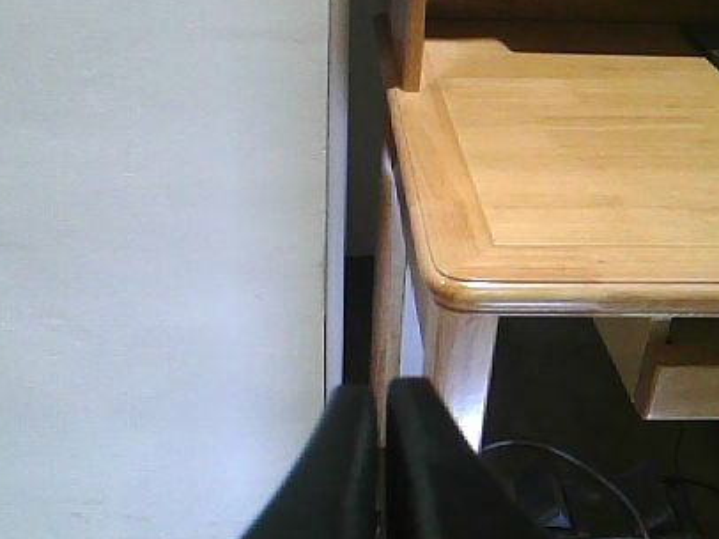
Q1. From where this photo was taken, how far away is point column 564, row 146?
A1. around 0.666m

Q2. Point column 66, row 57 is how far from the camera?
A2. around 0.717m

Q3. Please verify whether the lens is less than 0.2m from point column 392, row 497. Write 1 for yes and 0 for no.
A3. 1

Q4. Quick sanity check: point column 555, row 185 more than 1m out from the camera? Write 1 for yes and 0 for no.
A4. 0

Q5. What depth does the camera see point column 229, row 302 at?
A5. around 0.853m

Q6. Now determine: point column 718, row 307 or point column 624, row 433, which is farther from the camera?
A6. point column 624, row 433

